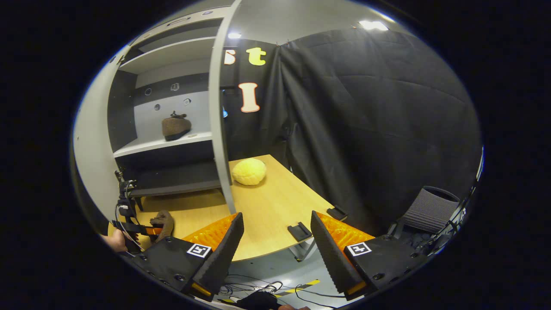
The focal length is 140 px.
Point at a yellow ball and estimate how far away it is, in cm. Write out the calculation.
Location: (249, 169)
Endpoints: (234, 166), (264, 176)
Apparent span = √((264 - 234)² + (176 - 166)²) = 32 px
Real span ≈ 16.9 cm
Depth = focal length · real span / apparent span = 140 · 16.9 / 32 = 73.9 cm
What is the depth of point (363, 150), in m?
0.697
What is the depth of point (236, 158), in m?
1.121
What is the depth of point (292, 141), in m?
1.174
